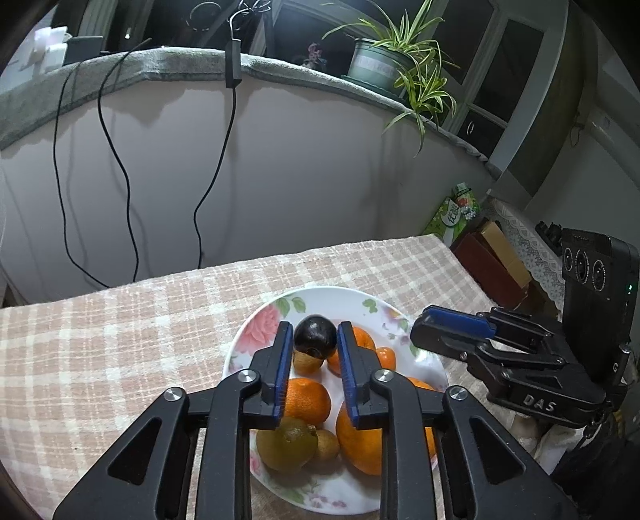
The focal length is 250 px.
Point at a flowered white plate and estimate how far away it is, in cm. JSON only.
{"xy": [376, 315], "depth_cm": 21.4}
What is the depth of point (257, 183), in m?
0.39
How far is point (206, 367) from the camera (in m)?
0.16
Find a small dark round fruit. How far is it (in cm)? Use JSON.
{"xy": [314, 336], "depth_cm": 12.0}
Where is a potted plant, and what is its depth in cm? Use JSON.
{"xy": [376, 62], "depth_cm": 35.2}
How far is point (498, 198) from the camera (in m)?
0.94
